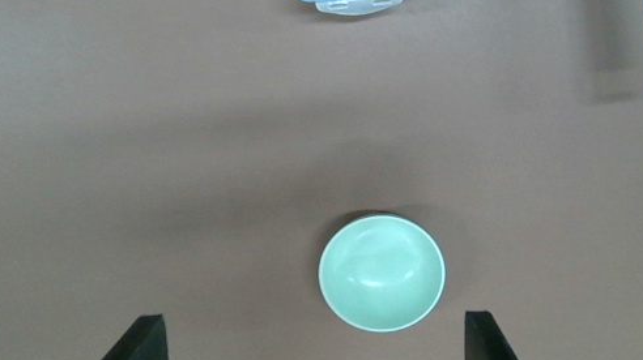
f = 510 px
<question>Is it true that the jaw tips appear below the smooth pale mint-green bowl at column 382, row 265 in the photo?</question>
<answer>Yes.</answer>
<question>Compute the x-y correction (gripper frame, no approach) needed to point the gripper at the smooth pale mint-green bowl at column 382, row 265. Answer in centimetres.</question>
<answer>Shift 5.3cm to the right and 13.9cm down.</answer>
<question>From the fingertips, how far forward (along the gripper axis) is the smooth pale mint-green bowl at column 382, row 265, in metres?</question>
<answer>0.414m from the fingertips.</answer>
